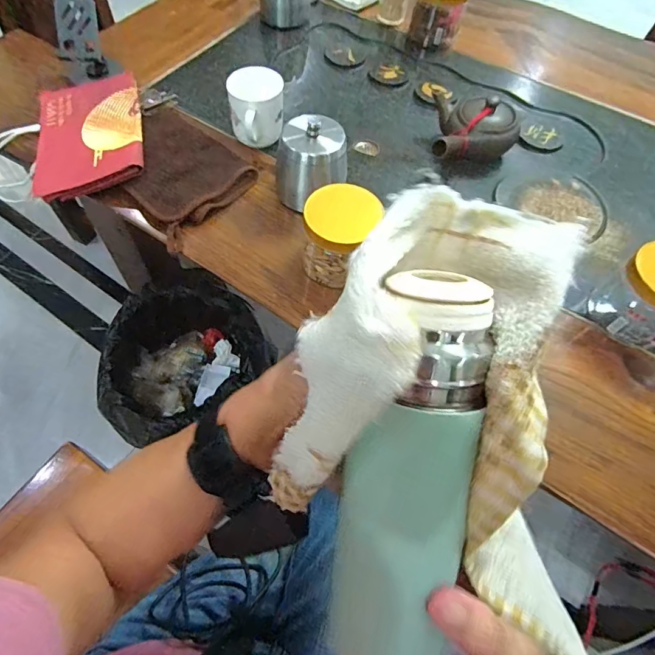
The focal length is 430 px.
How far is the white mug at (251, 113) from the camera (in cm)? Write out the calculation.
Edges: (254, 66), (254, 148)
Physical size: about 11.2 cm
Apparent size = 148 - 66 = 82 px
Distance from the camera = focal length * physical size / apparent size = 430 * 11.2 / 82 = 58.7 cm
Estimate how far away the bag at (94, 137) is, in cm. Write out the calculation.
Edges: (89, 81), (89, 194)
Physical size: about 15.5 cm
Apparent size = 194 - 81 = 113 px
Distance from the camera = focal length * physical size / apparent size = 430 * 15.5 / 113 = 59.0 cm
